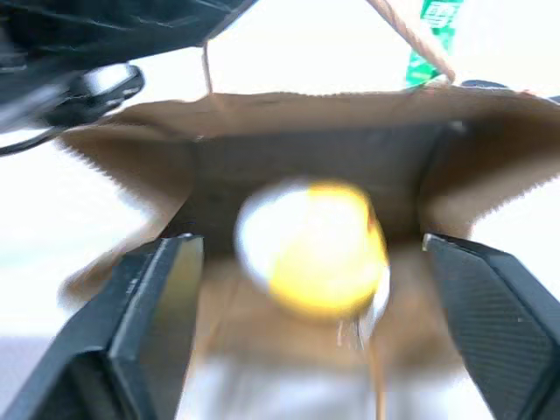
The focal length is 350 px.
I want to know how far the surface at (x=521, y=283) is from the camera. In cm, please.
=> Roughly 6.6 centimetres.
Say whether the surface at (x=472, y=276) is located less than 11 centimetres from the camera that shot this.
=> yes
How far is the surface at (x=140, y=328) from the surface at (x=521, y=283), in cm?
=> It's about 7.1 centimetres.
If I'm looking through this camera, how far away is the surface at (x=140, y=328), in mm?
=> Roughly 57 millimetres from the viewpoint.
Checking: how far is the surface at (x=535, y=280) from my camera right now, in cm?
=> Its depth is about 6.7 centimetres.
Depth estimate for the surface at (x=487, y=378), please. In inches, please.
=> About 2.8 inches.
